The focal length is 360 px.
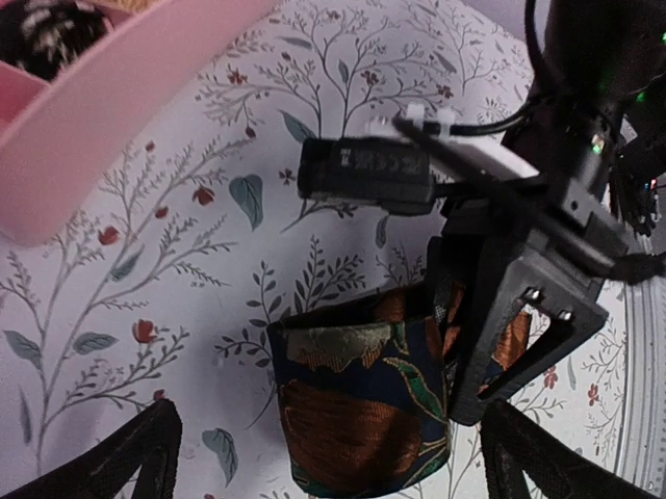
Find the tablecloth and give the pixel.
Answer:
(157, 261)

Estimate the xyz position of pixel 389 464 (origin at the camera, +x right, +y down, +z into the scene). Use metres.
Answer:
(0.021, 0.078, 0.109)

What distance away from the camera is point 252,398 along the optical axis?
0.497 feet

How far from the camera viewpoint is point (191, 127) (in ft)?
0.641

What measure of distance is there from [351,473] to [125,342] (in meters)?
0.114

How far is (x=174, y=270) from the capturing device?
16.2 cm

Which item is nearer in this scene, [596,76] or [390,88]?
[596,76]

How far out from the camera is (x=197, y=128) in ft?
0.643

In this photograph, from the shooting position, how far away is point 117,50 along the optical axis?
0.367ft

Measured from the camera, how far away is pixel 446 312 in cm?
16.8

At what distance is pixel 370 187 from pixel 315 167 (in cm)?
2.1

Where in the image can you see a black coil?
(47, 31)

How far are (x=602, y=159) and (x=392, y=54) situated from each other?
218 millimetres

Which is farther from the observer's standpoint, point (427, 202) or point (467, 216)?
point (467, 216)

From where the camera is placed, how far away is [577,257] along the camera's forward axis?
0.364ft

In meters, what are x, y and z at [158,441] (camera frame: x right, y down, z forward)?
(-0.047, 0.054, 0.079)

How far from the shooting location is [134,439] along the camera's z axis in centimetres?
6.8

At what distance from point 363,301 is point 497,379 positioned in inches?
3.04

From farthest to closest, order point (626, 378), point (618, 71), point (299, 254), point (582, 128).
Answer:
point (626, 378)
point (299, 254)
point (582, 128)
point (618, 71)
